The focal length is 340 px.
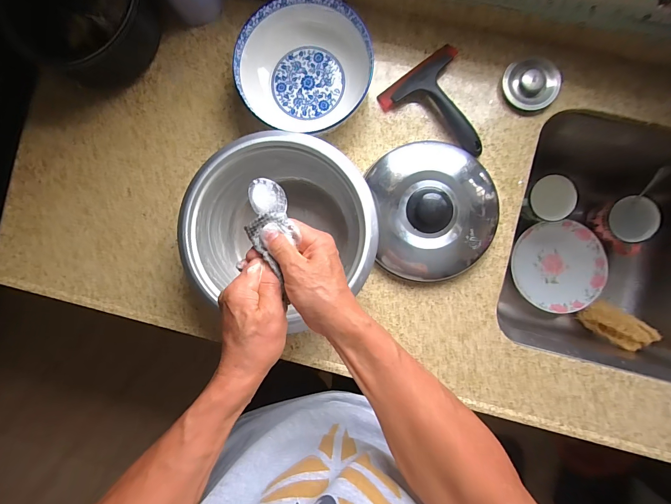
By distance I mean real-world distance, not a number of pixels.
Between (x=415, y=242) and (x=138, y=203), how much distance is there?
0.46 m

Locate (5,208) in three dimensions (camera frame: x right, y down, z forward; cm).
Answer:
(-55.9, -7.3, 58.4)

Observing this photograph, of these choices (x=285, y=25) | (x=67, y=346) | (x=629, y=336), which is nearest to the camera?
(x=285, y=25)

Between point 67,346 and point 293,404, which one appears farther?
point 67,346

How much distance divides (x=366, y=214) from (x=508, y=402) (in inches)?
14.74

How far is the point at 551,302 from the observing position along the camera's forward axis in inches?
28.61

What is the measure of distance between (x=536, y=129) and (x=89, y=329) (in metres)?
1.69

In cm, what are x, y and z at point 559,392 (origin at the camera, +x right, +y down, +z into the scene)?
(34.5, 21.5, 53.1)

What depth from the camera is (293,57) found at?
55.0 centimetres

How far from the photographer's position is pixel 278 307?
13.10 inches

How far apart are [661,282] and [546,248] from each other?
217mm

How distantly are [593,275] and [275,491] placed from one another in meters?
0.74

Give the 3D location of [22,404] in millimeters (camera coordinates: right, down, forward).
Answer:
(-1283, 625, 1415)

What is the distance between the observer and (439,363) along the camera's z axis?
54.0 cm

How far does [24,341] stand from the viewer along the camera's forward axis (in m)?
1.38

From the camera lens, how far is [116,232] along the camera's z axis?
1.898 ft

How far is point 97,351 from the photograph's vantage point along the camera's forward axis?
1.44 meters

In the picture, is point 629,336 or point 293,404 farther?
point 629,336

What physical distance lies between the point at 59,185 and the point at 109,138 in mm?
116

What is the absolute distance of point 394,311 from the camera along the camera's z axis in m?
0.55

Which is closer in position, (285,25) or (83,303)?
(285,25)

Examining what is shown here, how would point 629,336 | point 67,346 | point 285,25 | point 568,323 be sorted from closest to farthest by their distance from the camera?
point 285,25
point 629,336
point 568,323
point 67,346

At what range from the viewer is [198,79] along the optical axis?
571 mm
